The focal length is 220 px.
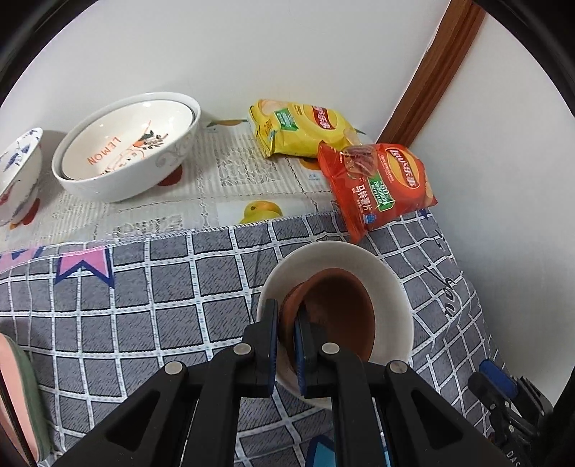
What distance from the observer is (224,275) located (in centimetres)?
18.7

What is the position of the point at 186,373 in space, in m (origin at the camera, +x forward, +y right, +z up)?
(0.065, -0.035, -0.044)

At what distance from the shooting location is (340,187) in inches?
9.12

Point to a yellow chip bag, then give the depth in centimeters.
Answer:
(302, 126), 26.5 centimeters

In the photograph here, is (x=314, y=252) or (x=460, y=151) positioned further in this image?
(x=460, y=151)

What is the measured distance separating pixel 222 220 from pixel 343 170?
0.142m

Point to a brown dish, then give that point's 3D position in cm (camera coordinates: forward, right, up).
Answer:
(341,309), at (13.4, 3.7, -3.8)

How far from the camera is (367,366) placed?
0.073 m

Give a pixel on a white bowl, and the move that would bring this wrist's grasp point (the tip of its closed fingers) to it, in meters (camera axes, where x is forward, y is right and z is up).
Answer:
[392,277], offset (0.035, 0.088, 0.013)

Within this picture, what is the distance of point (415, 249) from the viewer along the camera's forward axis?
0.882 feet

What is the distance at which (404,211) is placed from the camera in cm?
24.8

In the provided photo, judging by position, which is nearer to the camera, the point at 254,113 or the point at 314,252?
the point at 314,252

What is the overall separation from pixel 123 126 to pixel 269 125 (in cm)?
21.6

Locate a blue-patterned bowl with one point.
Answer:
(18, 172)

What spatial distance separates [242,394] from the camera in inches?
2.58

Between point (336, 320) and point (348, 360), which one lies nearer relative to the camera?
point (348, 360)

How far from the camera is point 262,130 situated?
0.268 metres

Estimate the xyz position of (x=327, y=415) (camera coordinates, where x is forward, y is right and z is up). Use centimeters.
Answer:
(13.9, 3.5, -13.3)

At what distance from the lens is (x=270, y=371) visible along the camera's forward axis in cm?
7.3

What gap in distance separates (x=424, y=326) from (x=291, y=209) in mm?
198
